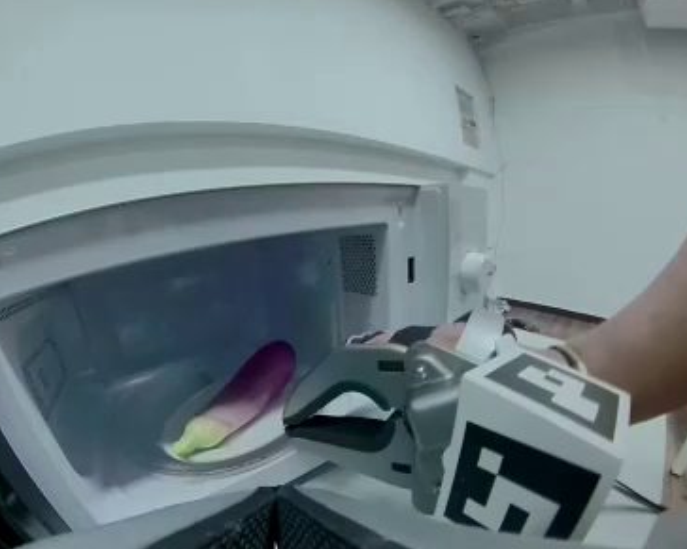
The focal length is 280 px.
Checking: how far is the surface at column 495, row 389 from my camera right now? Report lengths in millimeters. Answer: Around 95 mm
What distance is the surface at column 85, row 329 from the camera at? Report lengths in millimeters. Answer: Around 272 mm
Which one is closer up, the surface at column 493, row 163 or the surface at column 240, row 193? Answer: The surface at column 240, row 193
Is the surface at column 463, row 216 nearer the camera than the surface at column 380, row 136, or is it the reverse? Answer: The surface at column 463, row 216
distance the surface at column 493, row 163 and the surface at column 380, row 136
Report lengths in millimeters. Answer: Around 2000 mm
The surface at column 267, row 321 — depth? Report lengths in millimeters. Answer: Around 423 mm
